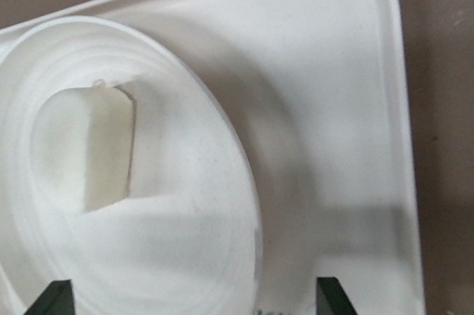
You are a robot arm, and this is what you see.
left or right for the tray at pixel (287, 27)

My answer: right.

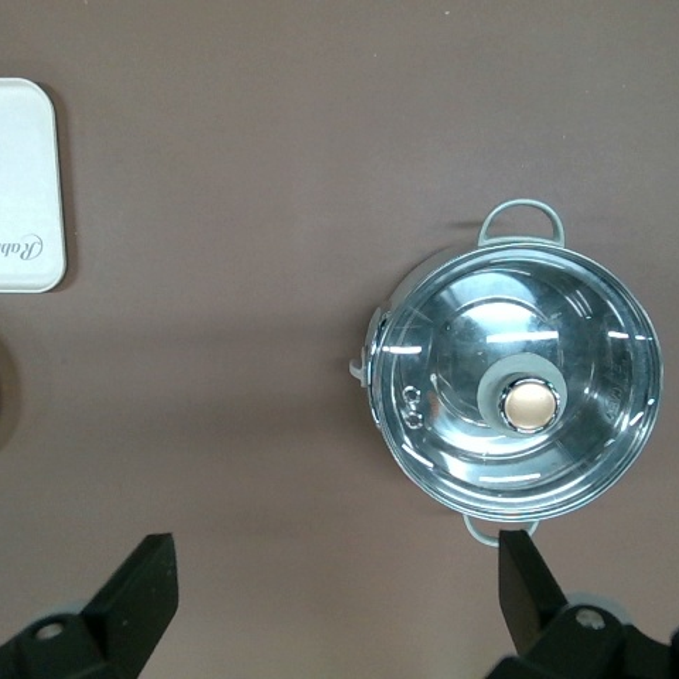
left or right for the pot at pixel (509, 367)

My answer: right.

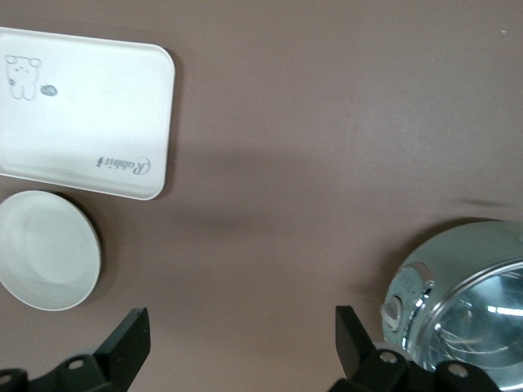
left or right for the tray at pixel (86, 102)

My answer: left.

